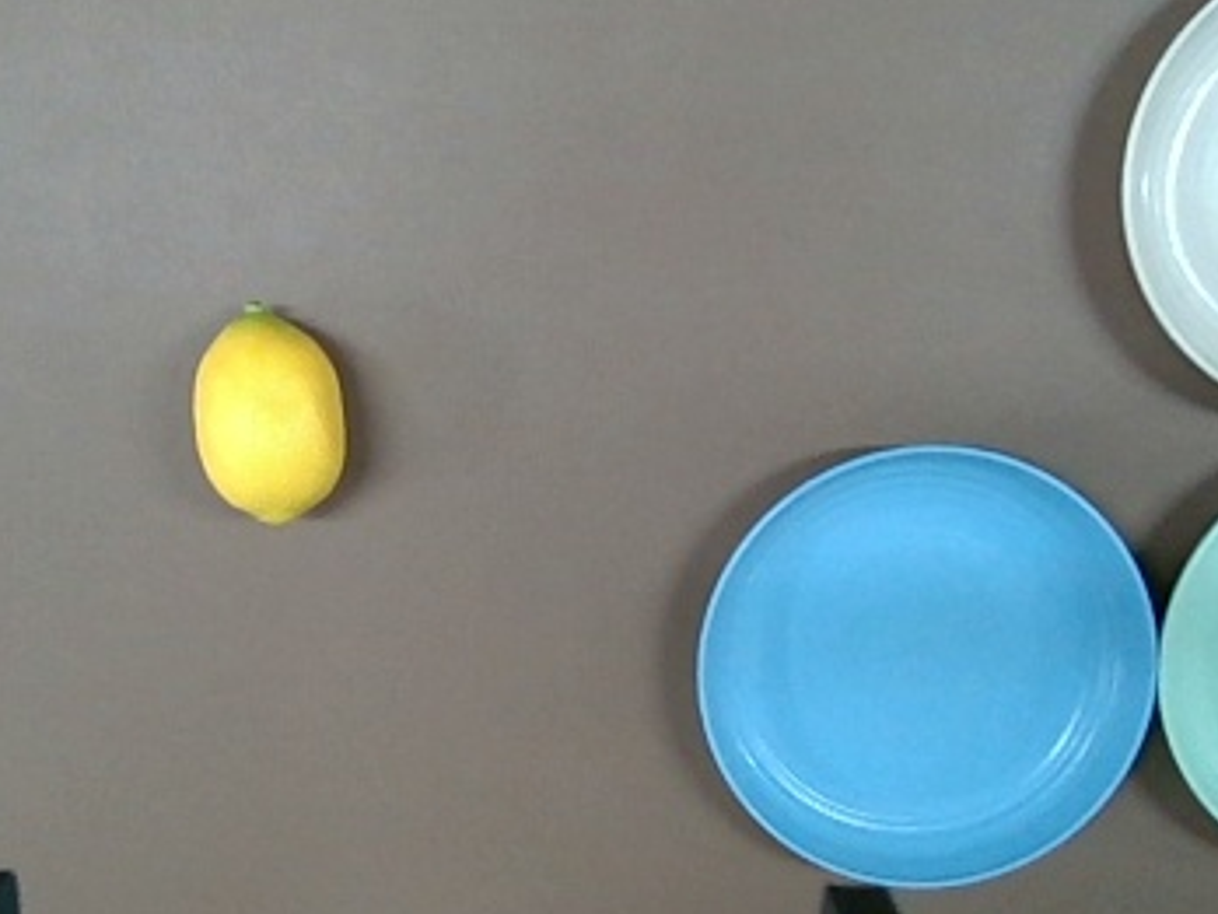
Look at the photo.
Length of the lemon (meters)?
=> 0.093
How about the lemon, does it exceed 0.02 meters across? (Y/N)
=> Y
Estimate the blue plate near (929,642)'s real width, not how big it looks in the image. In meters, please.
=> 0.195
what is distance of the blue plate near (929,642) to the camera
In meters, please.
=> 0.602
